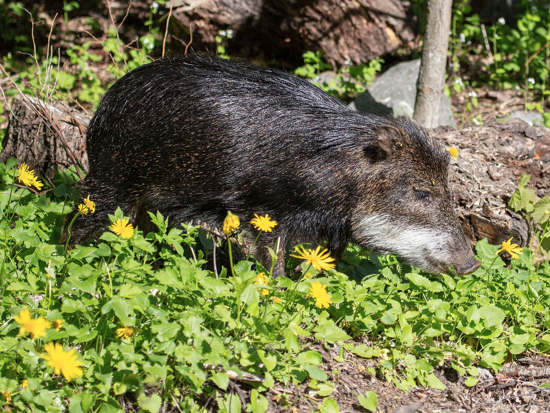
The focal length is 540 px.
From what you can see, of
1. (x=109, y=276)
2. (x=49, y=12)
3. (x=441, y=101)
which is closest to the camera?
(x=109, y=276)

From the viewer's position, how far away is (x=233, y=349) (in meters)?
2.21

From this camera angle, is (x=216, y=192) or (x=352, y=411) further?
(x=216, y=192)

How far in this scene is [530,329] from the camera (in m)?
2.88

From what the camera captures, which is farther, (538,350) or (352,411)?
(538,350)

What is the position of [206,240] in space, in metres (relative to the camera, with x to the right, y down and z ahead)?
(-0.46, 0.23, 3.63)

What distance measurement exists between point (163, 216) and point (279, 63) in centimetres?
445

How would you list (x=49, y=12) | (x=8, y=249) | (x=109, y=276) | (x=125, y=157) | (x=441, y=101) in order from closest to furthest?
(x=109, y=276) → (x=8, y=249) → (x=125, y=157) → (x=441, y=101) → (x=49, y=12)

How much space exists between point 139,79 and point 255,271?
4.80ft

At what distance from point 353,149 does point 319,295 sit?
4.31 ft

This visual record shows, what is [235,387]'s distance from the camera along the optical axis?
86.3 inches

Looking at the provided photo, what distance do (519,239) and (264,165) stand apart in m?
1.92

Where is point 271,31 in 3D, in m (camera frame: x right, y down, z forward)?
(-0.04, -2.27, 7.04)

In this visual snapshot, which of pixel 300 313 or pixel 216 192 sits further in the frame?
pixel 216 192

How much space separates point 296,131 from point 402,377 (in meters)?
1.48

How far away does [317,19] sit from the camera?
268 inches

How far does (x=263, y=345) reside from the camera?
225cm

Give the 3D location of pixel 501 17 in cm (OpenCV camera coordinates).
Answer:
(345, -289, 814)

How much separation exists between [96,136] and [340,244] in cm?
170

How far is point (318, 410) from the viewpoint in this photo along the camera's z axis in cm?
226

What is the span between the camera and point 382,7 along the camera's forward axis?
6.91m

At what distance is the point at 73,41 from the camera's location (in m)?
7.79

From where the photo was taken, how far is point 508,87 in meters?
6.97
